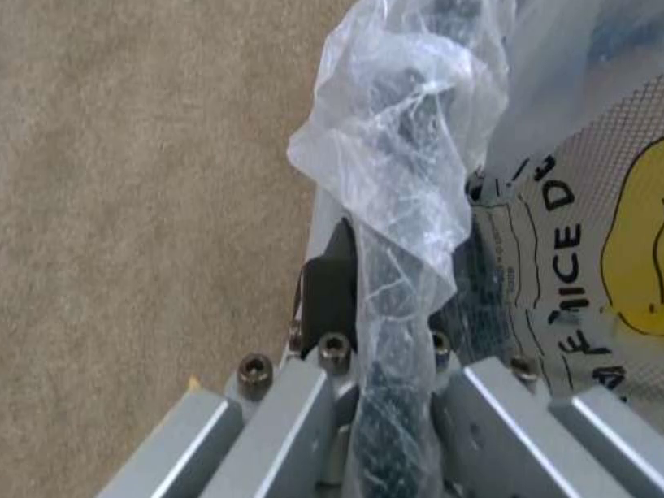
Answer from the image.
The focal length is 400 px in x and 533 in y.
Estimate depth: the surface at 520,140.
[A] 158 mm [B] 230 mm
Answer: B
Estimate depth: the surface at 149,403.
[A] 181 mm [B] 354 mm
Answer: B
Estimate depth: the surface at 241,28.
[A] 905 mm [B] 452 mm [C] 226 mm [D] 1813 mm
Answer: B
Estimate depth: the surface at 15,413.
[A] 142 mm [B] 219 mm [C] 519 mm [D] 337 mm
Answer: D
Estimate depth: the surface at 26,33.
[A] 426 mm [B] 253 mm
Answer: A
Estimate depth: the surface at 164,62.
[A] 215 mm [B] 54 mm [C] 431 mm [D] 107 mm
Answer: C
